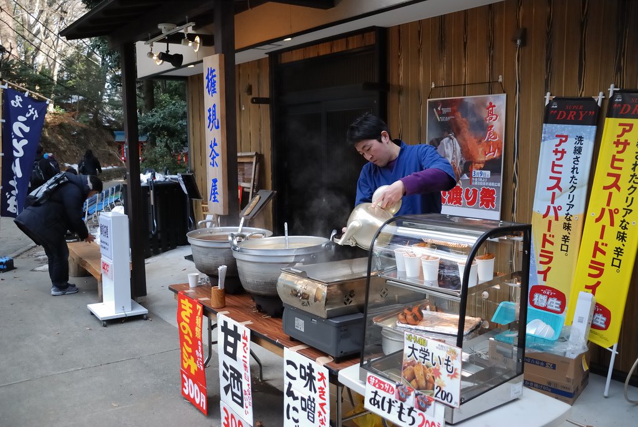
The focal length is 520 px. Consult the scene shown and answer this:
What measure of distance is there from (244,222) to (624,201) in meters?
3.11

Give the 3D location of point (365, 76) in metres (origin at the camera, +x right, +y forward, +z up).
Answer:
(0.58, 6.48, 1.71)

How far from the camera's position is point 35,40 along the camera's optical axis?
31562mm

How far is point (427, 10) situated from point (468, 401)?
4421 millimetres

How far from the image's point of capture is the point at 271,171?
8.54 meters

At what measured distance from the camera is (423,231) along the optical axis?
240 cm

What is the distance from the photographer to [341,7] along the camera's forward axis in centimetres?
594

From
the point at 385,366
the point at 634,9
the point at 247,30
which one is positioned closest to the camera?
the point at 385,366

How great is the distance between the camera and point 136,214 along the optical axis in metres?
7.12

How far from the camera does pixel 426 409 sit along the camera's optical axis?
205 centimetres

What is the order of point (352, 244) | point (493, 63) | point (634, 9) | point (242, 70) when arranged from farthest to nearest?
point (242, 70) > point (493, 63) > point (634, 9) > point (352, 244)

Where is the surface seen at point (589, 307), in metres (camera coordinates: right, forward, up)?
(2.15, 4.11, -0.74)

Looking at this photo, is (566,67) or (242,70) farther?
(242,70)

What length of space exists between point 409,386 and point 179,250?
29.0 feet

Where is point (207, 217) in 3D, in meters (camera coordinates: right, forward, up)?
(-1.09, 5.07, -0.04)

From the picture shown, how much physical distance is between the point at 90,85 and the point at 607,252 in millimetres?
30269

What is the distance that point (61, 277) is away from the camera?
25.5 ft

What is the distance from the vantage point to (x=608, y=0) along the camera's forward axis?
165 inches

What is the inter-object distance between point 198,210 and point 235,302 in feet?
24.5

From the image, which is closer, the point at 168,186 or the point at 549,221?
the point at 549,221

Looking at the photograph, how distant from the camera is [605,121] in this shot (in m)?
4.17

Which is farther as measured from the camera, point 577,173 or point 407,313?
point 577,173

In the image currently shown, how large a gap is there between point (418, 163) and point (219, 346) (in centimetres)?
186
